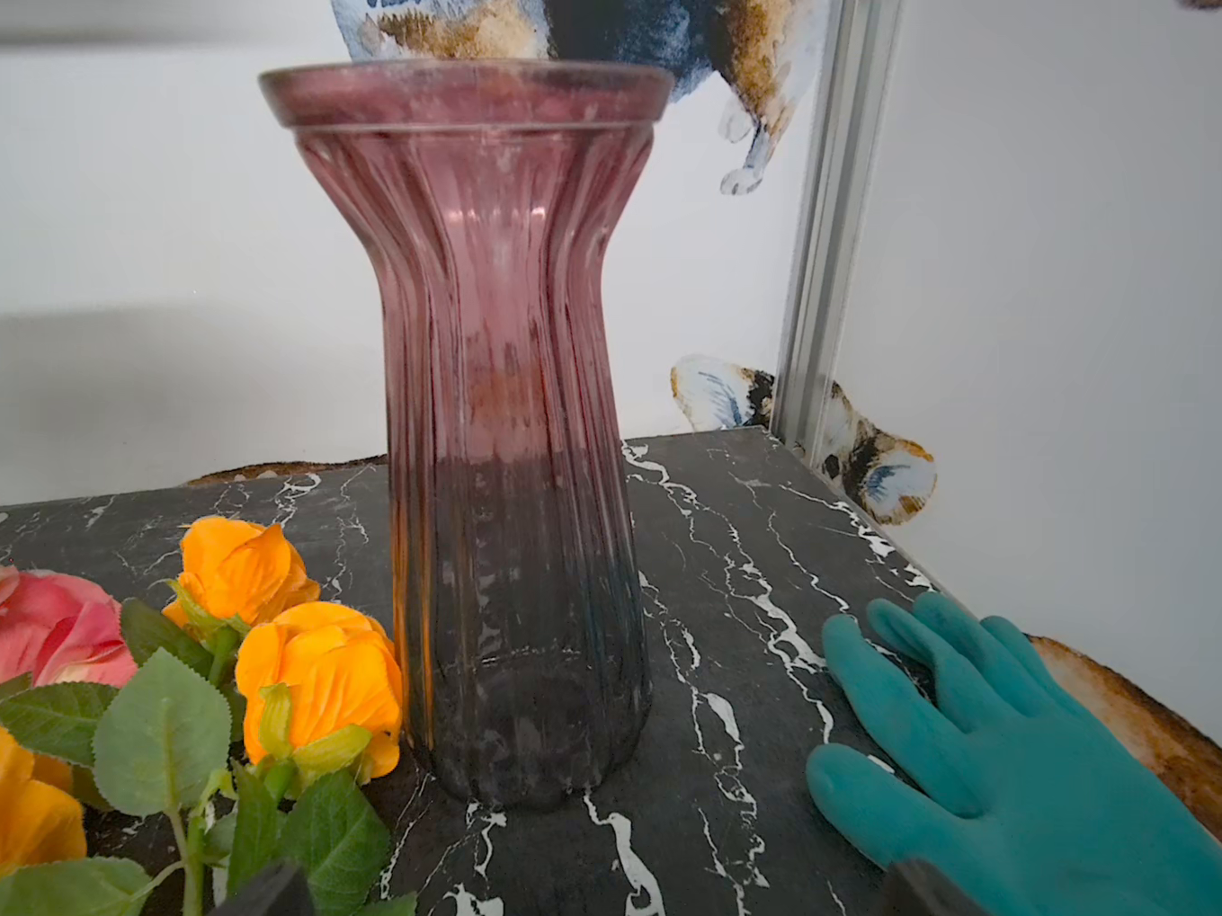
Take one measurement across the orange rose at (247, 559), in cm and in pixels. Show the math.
Actual size ≈ 4.6 cm
Edge pixels: (239, 621), (252, 524)
Size in the image = sqrt((252 - 239)^2 + (621 - 524)^2) = 98 px
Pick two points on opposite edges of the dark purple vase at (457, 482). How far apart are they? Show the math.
Actual size ≈ 20.4 cm
Edge pixels: (450, 791), (467, 63)
Size in the image = sqrt((467 - 450)^2 + (791 - 63)^2) = 728 px
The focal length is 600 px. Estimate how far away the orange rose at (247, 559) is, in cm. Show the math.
Distance = focal length * actual size / size in the image = 600 * 4.6 / 98 = 28.2 cm
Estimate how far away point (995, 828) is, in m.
0.201
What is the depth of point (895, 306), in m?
0.423
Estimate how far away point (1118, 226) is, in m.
0.278
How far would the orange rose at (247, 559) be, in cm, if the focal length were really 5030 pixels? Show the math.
Distance = focal length * actual size / size in the image = 5030 * 4.6 / 98 = 236.1 cm
